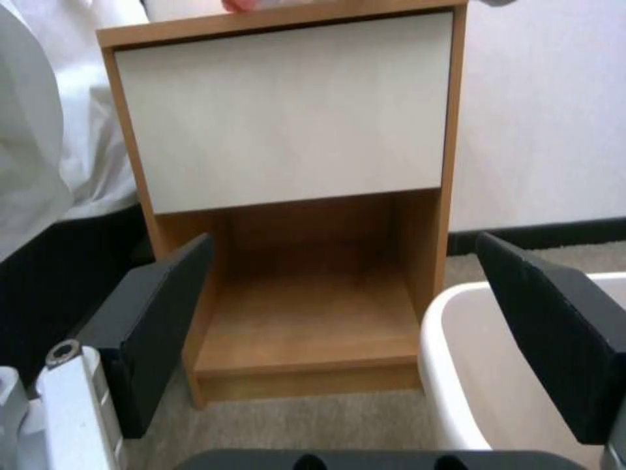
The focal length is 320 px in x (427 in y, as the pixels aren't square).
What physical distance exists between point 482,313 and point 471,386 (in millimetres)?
57

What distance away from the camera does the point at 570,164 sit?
70.8cm

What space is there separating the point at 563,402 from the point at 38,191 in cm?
34.5

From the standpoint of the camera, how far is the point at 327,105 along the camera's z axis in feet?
1.175

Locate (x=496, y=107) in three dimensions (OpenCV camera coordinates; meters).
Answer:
(0.387, -0.198, 0.672)

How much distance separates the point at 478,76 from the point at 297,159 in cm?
48.0

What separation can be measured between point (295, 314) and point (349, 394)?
0.145 meters

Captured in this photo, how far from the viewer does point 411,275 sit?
1.880ft

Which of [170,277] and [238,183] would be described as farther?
[238,183]

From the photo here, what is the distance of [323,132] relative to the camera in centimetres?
37.0

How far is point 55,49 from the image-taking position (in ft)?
1.240

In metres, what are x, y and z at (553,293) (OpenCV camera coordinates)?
(0.062, 0.012, 0.082)

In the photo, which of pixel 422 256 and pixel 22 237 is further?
pixel 422 256

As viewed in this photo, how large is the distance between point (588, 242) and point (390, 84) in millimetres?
727

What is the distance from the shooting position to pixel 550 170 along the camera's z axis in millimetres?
714

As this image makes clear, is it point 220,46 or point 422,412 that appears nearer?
point 220,46

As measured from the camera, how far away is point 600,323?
2.81 inches

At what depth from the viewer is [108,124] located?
42.6cm

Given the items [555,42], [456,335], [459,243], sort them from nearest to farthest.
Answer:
[456,335] < [555,42] < [459,243]

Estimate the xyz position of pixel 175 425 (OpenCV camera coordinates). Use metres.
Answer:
(-0.235, 0.247, 0.539)

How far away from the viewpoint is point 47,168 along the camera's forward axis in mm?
248

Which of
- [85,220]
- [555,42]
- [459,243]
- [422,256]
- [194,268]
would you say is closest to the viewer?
[194,268]

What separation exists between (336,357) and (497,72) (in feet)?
1.758
